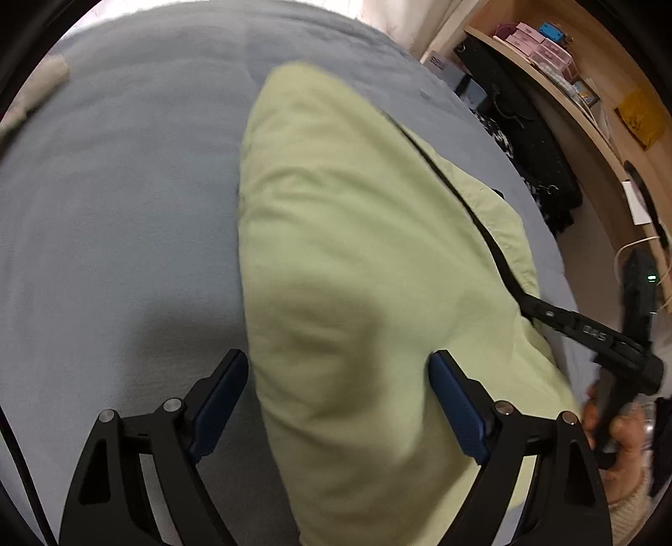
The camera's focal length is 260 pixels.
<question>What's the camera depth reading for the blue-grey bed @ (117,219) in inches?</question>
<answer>Somewhere near 4.1 in.</answer>
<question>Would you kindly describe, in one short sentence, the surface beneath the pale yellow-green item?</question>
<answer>It is lying on a broad surface covered in smooth blue-grey fabric, like a bed.</answer>
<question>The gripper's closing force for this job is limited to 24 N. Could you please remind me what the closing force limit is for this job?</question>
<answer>The closing force limit is 24 N.</answer>
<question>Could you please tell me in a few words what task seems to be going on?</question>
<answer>Handling a soft, pillow-like item</answer>
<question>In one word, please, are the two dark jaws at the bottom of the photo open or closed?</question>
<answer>Open</answer>
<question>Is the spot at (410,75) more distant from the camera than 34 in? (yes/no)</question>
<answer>No</answer>
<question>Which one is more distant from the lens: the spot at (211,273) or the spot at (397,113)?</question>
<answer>The spot at (397,113) is the farther one.</answer>
